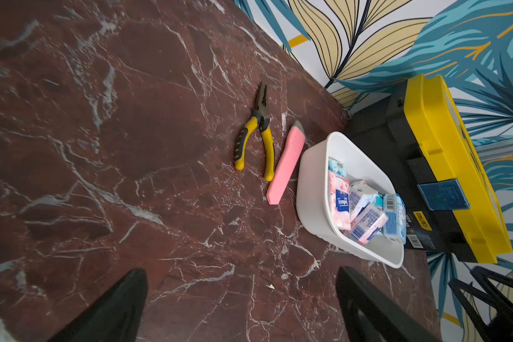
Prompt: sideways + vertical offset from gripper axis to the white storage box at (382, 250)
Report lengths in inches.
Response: Move 9.5 inches right and 7.6 inches down.

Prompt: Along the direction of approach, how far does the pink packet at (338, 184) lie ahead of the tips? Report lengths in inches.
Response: 7.6 inches more.

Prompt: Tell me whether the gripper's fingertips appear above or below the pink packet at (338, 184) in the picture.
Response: The gripper's fingertips appear below the pink packet at (338, 184) in the picture.

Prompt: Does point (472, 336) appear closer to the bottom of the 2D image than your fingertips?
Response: Yes.

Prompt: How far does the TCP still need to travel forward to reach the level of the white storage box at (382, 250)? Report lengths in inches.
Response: Looks like 7.1 inches.

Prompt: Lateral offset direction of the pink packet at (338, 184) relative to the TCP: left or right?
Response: Should be right.

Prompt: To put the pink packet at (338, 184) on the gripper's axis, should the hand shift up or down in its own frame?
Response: It's down in the gripper's frame.

